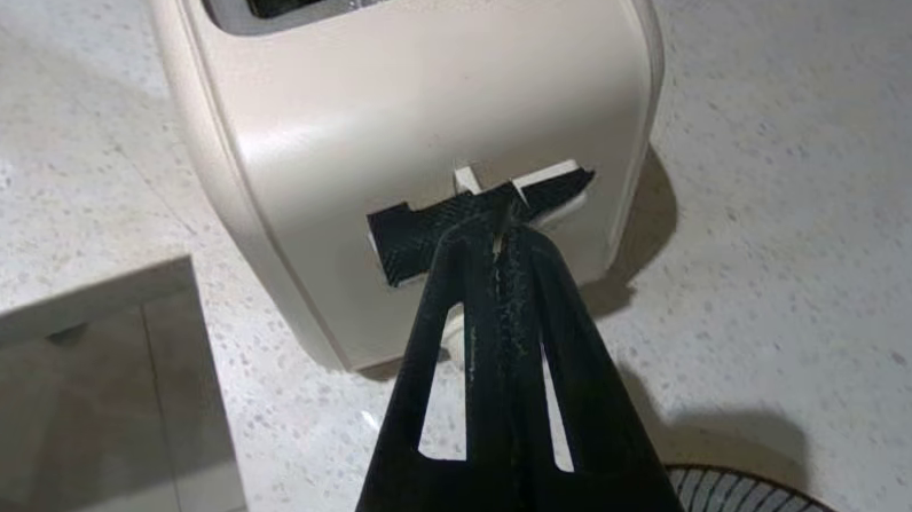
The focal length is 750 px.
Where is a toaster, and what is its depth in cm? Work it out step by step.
Position in the image: (391, 81)
Edge pixels: (180, 131), (653, 10)
Apparent size = sqrt((653 - 180)^2 + (131 - 10)^2) = 488 px
True size: about 12.4 cm
Depth = focal length * true size / apparent size = 750 * 12.4 / 488 = 19.1 cm
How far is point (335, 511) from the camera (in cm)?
27.7
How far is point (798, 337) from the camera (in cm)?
32.2
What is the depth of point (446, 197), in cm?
19.4
